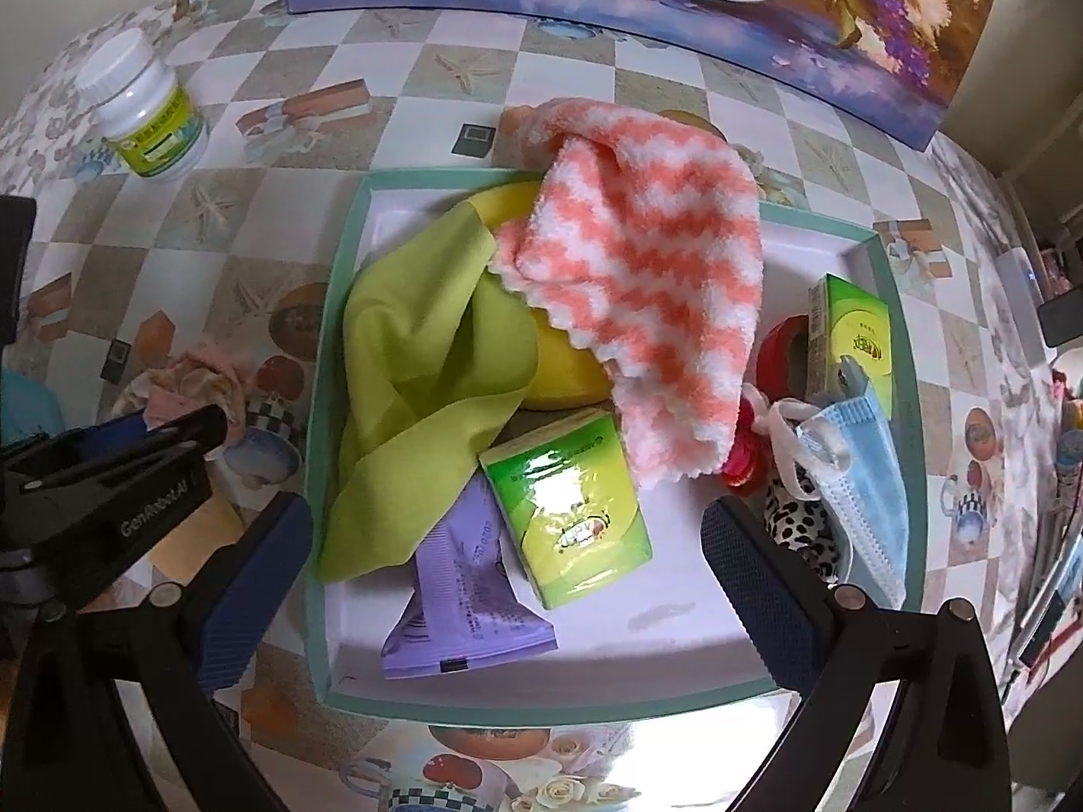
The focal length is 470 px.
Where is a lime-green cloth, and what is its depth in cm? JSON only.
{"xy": [441, 348], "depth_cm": 17.4}
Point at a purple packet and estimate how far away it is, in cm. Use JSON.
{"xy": [462, 621], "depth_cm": 13.4}
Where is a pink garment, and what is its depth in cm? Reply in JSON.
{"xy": [636, 248], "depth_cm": 17.1}
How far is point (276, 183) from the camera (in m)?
0.234
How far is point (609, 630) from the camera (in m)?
0.171
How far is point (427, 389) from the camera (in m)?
0.179
